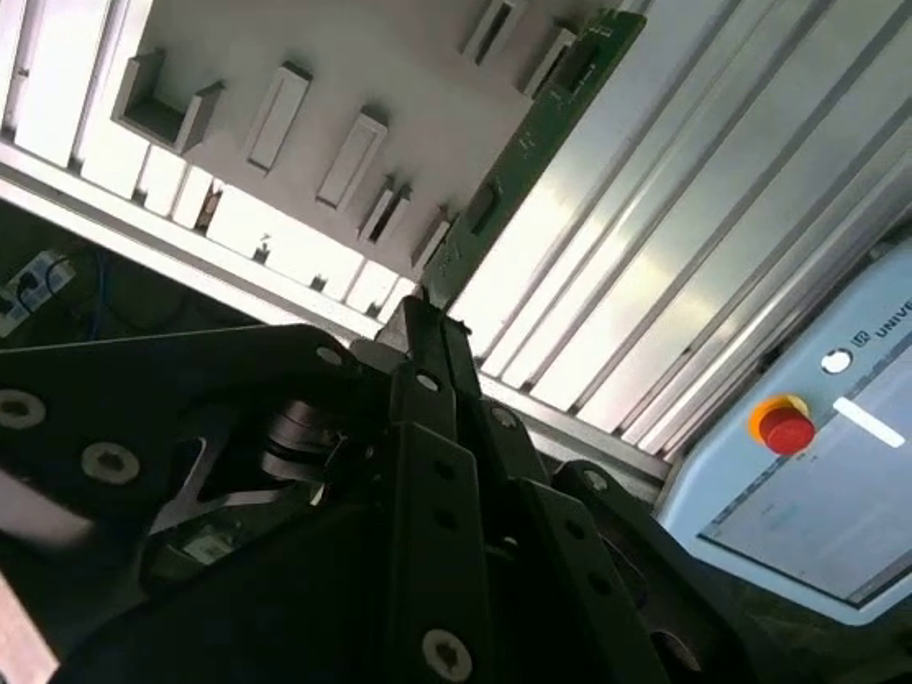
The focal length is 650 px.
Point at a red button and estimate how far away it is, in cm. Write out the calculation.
Pixel: (786, 430)
Edge pixels: (769, 414), (804, 448)
Size in pixels = sqrt((804 - 769)^2 + (448 - 414)^2) = 49 px
Actual size ≈ 2.9 cm
Distance = focal length * actual size / size in pixels = 650 * 2.9 / 49 = 38.5 cm
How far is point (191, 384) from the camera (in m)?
0.093
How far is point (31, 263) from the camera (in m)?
1.285
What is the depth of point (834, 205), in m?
0.379
